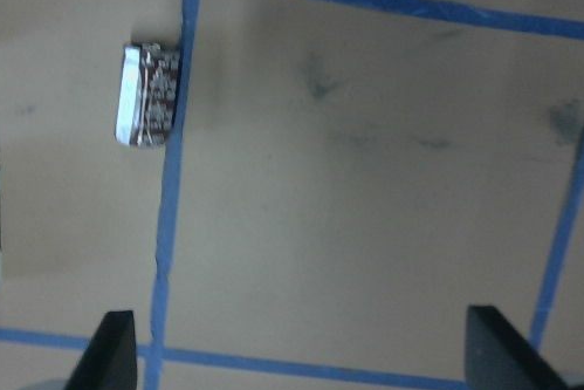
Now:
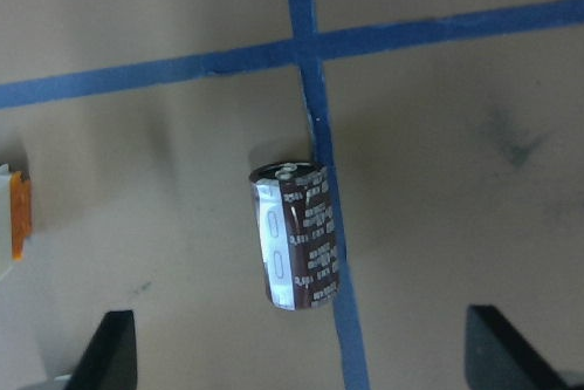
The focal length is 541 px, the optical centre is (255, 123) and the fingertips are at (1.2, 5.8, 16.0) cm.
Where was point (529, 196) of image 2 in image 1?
[319, 123]
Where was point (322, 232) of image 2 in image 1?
[162, 96]
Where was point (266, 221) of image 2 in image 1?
[126, 78]
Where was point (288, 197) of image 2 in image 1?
[144, 61]
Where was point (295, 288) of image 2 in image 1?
[132, 128]
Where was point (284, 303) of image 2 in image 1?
[123, 139]
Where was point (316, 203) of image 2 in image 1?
[163, 72]
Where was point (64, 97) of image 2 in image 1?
out of view
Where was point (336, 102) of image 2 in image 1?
[203, 13]
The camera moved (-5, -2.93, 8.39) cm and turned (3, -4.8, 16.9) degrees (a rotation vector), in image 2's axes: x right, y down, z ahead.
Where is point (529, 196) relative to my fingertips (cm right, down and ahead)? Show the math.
In image 1: (319, 123)
Lens distortion: small
Corrected for the turn = (319, 123) rotated by (-3, 4.8, -16.9) degrees = (366, 126)
Shift in x = 366 - 529 = -163 px
Pixels from centre = 366 - 255 = 111 px
Depth = (focal length * move right - pixels from centre * move ahead) / shift = (541 * (-5) - 111 * 8.39) / (-163) = (-2705 - 931.29) / (-163) = -3636.29 / (-163) = 22.3 cm
Right of the camera = (x - centre x) * depth / focal length = (529 - 255) * 22.3 / 541 = 11.3 cm
Down from the camera = (y - centre y) * depth / focal length = (196 - 123) * 22.3 / 541 = 3.0 cm
Offset = (right, down, depth) - fingertips = (11.3, 3.0, 22.3) - (1.2, 5.8, 16.0) = (10.1, -2.8, 6.3) cm
Would closing now pinch that exact spot? no
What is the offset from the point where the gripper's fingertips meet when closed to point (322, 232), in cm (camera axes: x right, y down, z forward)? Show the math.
In image 1: (162, 96)
Lens distortion: small
Corrected for the turn = (162, 96) rotated by (-3, 4.8, -16.9) degrees = (208, 145)
Shift in x = 208 - 322 = -114 px
Pixels from centre = 208 - 255 = -47 px
Depth = (focal length * move right - pixels from centre * move ahead) / shift = (541 * (-5) - (-47) * 8.39) / (-114) = (-2705 - (-394.33)) / (-114) = -2310.67 / (-114) = 20.3 cm
Right of the camera = (x - centre x) * depth / focal length = (322 - 255) * 20.3 / 541 = 2.5 cm
Down from the camera = (y - centre y) * depth / focal length = (232 - 123) * 20.3 / 541 = 4.1 cm
Offset = (right, down, depth) - fingertips = (2.5, 4.1, 20.3) - (1.2, 5.8, 16.0) = (1.3, -1.7, 4.3) cm
Would closing now pinch that exact spot? no
